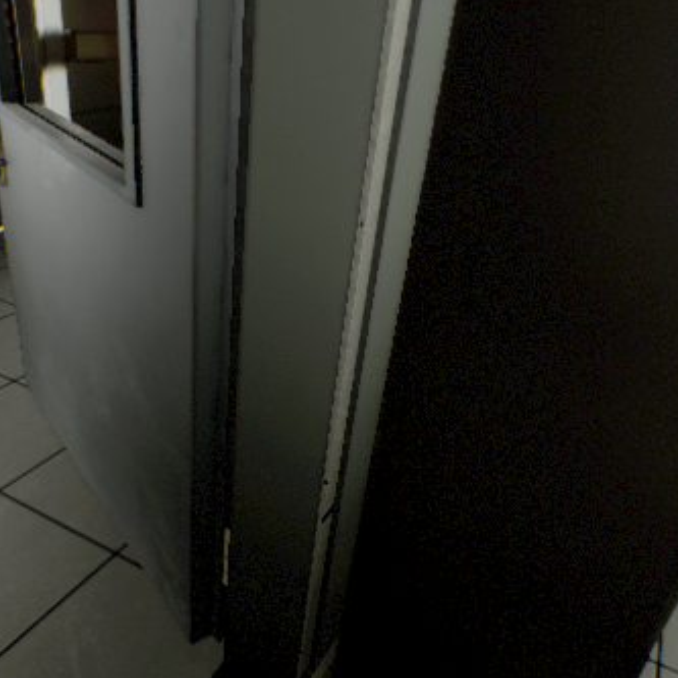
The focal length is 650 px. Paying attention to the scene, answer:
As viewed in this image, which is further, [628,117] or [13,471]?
[13,471]

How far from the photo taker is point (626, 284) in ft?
2.93

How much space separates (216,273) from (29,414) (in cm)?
164

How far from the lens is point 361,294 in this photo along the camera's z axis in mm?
1079

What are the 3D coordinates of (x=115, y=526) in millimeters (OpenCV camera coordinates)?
(-712, 596, 1986)

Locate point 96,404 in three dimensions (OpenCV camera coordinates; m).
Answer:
(-0.70, 0.19, 1.83)

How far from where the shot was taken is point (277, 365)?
116cm

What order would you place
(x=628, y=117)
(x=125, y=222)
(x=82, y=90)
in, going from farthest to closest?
1. (x=82, y=90)
2. (x=125, y=222)
3. (x=628, y=117)

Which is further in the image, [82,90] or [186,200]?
[82,90]

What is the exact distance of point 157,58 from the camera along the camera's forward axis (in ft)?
3.64

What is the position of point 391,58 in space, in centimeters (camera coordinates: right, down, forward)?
(7, -37, 91)

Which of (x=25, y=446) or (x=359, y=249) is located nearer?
(x=359, y=249)

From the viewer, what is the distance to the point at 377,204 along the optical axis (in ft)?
3.36

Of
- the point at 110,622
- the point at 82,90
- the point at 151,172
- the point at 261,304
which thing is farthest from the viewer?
the point at 82,90

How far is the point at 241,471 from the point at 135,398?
406 mm

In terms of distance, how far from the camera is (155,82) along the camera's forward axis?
1.13 meters

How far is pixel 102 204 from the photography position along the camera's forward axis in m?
1.45

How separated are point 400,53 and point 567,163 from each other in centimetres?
27

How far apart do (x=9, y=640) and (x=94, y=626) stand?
0.69 feet

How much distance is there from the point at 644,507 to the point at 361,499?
2.04 feet

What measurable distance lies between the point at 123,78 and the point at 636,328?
0.96 metres

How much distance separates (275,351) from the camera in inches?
45.4

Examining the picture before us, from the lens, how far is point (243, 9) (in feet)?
3.27
